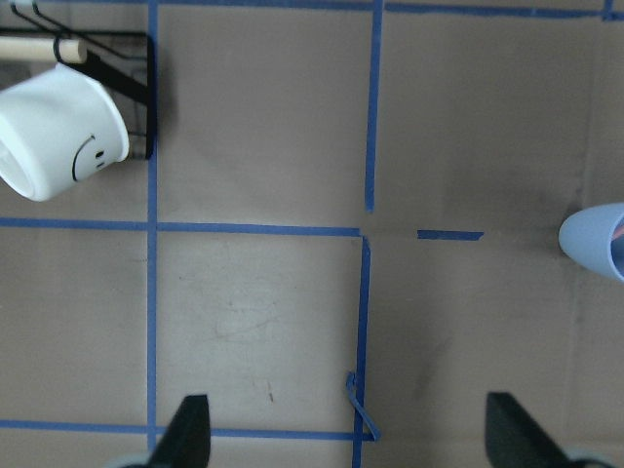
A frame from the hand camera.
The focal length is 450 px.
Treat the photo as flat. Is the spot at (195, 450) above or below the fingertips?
below
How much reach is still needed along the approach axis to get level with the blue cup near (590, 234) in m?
0.272 m
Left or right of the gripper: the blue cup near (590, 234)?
right
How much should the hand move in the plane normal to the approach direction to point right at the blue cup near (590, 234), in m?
0.250 m to the right; 0.030 m up
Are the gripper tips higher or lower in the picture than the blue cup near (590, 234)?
lower
